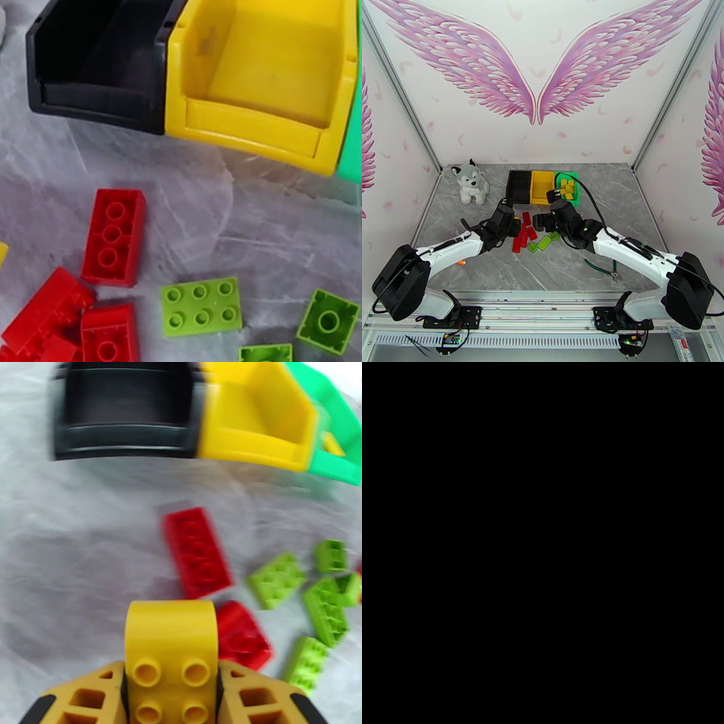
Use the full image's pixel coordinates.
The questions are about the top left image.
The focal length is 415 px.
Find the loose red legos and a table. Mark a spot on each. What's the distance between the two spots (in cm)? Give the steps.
Loose red legos: pixel (112, 236), depth: about 27.8 cm
Table: pixel (329, 236), depth: about 25.2 cm
Difference across the image: about 14.5 cm
Depth difference = 27.8 - 25.2 = 2.6 cm
Distance = sqrt(difference across the image^2 + depth difference^2) = sqrt(14.5^2 + 2.6^2) = 14.7 cm
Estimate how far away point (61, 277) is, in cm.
26.1
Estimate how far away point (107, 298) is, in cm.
27.9
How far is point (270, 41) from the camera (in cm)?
32.2
